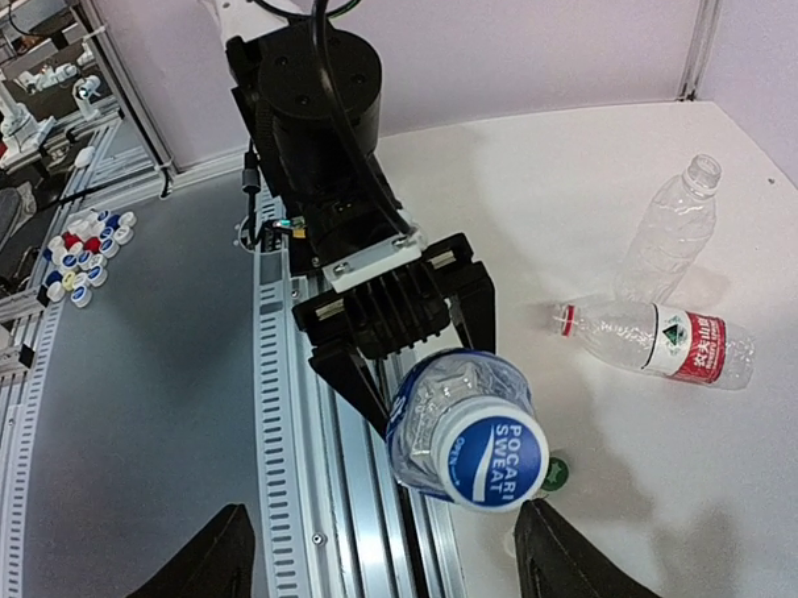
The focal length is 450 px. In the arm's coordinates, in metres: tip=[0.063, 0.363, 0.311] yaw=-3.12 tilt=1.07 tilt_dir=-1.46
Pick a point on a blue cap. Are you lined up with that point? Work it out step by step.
Blue cap: at (489, 455)
Where the gripper would land if it went straight down: (438, 567)
Gap right in the picture ≈ 0.025 m
Gap up in the picture ≈ 0.017 m
Picture right, in the arm's axes = (cos(yaw), sin(yaw)) = (cos(-3.12), sin(-3.12)) = (-1.000, -0.022)
Picture up, in the arm's axes = (-sin(yaw), cos(yaw)) = (0.022, -1.000)
Move = gap right × picture right + gap up × picture up = 0.025 × (-1.000, -0.022) + 0.017 × (0.022, -1.000) = (-0.025, -0.018) m
Goal = tip + move = (0.063, 0.363) + (-0.025, -0.018) = (0.038, 0.345) m
Distance to move = √((-0.025)² + (-0.018)²) = 0.031 m
Lined up (within 0.02 m)? 0.031 ≥ 0.02, so no
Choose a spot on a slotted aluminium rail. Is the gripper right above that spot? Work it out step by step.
Slotted aluminium rail: at (350, 509)
Where the gripper would land if it went straight down: (438, 567)
Gap right in the picture ≈ -0.077 m
Gap up in the picture ≈ 0.057 m
Picture right, in the arm's axes = (cos(yaw), sin(yaw)) = (cos(-3.12), sin(-3.12)) = (-1.000, -0.022)
Picture up, in the arm's axes = (-sin(yaw), cos(yaw)) = (0.022, -1.000)
Move = gap right × picture right + gap up × picture up = -0.077 × (-1.000, -0.022) + 0.057 × (0.022, -1.000) = (0.078, -0.055) m
Goal = tip + move = (0.063, 0.363) + (0.078, -0.055) = (0.141, 0.308) m
Distance to move = √(0.078² + (-0.055)²) = 0.095 m
Lined up (within 0.02 m)? 0.095 ≥ 0.02, so no
